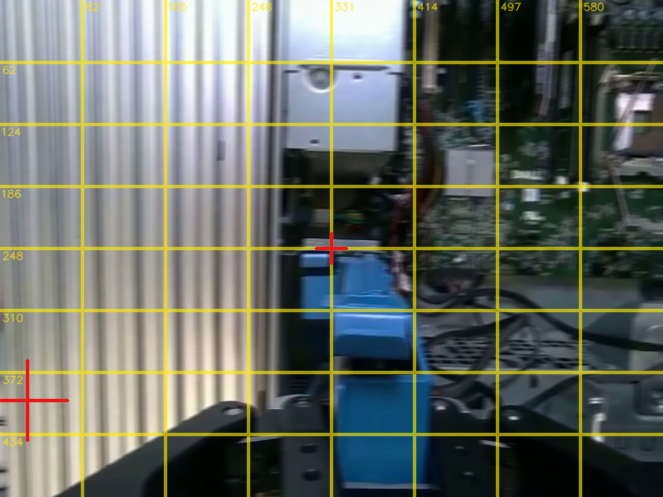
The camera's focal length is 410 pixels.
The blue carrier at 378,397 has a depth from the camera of 0.10 m.
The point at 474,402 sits 0.30 m from the camera.
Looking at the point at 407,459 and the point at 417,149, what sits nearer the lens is the point at 407,459.
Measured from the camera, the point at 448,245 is 0.38 m away.
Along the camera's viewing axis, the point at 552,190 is 0.37 m out.
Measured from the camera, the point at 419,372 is 0.10 m away.
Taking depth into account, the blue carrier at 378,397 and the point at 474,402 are 0.24 m apart.
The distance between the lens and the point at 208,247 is 0.40 m.
